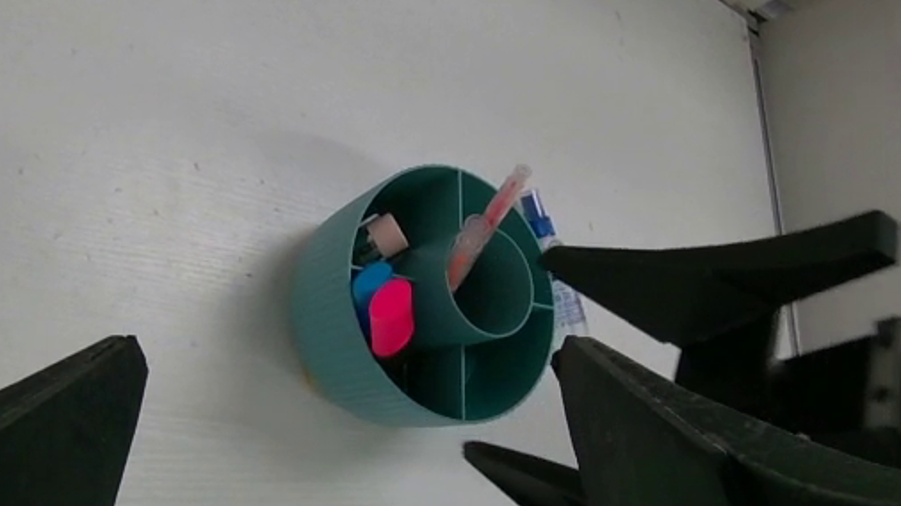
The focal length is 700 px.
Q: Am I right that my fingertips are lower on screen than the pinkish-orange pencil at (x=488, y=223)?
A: Yes.
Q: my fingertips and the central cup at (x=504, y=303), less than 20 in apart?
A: Yes
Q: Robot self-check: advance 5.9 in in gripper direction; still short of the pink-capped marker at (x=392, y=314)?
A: No
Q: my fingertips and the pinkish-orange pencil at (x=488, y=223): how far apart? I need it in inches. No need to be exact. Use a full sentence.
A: The gap from the gripper tips to the pinkish-orange pencil at (x=488, y=223) is around 9 in.
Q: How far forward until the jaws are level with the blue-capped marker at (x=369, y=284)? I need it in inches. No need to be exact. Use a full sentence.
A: Depth-wise, along the approach, the blue-capped marker at (x=369, y=284) lies in front of the fingers by 5 in.
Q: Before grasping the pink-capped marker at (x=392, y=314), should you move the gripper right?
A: Yes
